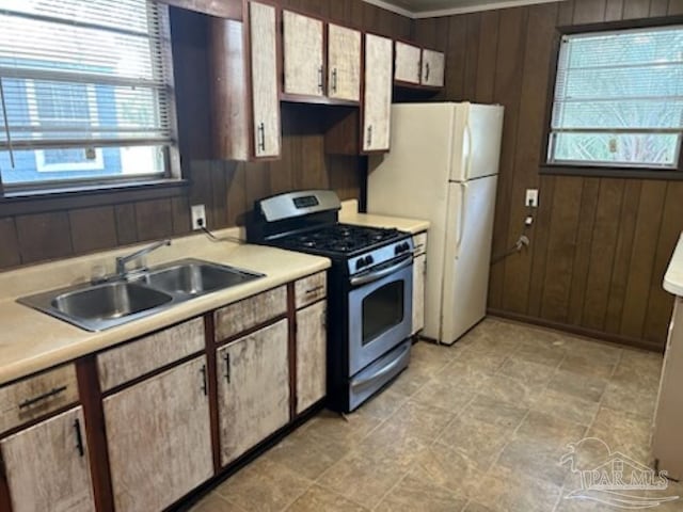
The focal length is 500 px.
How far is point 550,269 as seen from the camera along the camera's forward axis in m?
3.77

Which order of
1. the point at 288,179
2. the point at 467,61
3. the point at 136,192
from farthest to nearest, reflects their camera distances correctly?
the point at 467,61
the point at 288,179
the point at 136,192

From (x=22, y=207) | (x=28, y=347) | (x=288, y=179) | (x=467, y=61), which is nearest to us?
(x=28, y=347)

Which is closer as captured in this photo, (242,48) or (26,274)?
(26,274)

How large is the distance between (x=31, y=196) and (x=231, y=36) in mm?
1089

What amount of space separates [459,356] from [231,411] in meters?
1.81

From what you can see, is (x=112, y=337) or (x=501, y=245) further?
(x=501, y=245)

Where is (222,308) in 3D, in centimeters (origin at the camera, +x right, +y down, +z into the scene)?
(-46, 21, 195)

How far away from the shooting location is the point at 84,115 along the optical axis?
82.8 inches

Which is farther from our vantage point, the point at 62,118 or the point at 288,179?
the point at 288,179

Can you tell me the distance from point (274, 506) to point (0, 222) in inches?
59.6

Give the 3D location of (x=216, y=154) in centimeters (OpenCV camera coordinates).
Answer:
(-62, -50, 248)

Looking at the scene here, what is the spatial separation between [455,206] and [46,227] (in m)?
2.32

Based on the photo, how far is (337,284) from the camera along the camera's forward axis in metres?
2.51

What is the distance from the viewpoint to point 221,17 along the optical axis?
216 centimetres

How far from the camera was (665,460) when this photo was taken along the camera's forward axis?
2.20 metres

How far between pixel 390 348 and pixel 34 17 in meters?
2.29

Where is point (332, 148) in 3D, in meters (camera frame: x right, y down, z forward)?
(-0.06, -0.70, 3.26)

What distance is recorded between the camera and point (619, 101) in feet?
11.0

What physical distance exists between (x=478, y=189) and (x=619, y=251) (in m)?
1.07

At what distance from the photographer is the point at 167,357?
1771 millimetres

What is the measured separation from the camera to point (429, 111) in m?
3.25

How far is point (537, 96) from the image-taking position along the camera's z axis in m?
3.58
